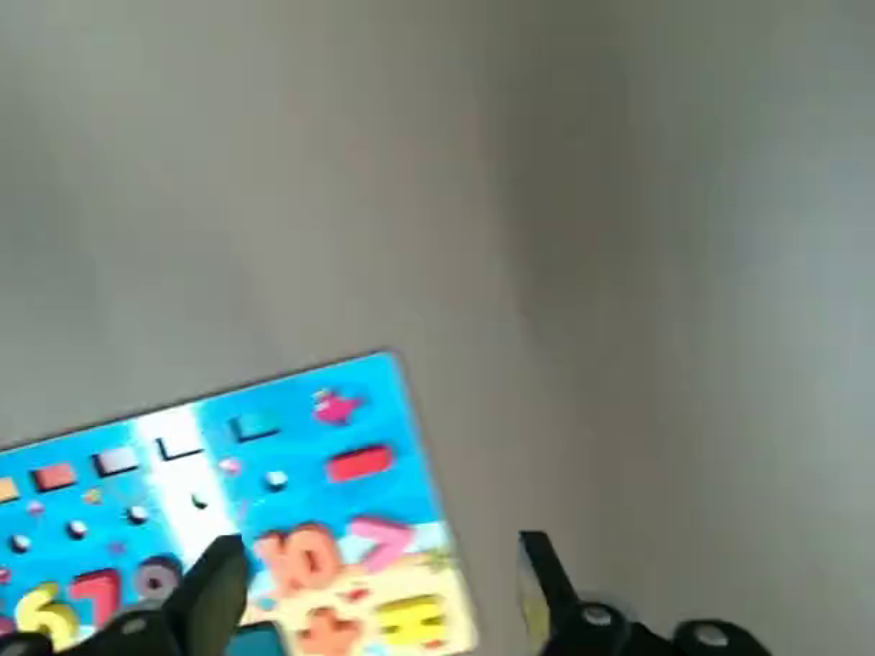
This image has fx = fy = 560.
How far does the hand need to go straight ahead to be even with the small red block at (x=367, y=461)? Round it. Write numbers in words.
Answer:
six inches
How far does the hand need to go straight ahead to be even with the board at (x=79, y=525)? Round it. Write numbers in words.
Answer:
six inches
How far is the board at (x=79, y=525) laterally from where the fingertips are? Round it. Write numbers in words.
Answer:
seven inches left
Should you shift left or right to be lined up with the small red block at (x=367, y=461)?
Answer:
left
